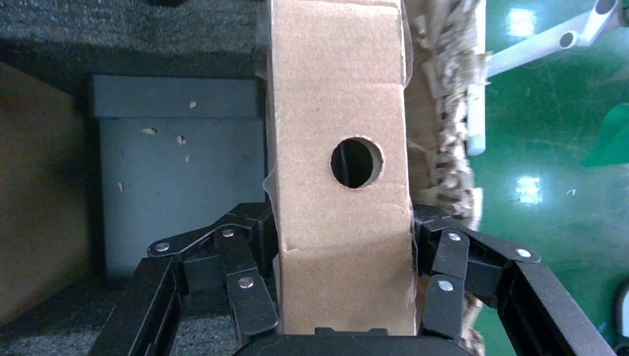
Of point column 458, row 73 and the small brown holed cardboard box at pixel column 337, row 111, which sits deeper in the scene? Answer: point column 458, row 73
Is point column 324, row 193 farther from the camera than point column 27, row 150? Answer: no
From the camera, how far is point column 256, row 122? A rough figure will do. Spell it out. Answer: thirty-five centimetres
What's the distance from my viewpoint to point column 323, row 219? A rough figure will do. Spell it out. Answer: twelve centimetres
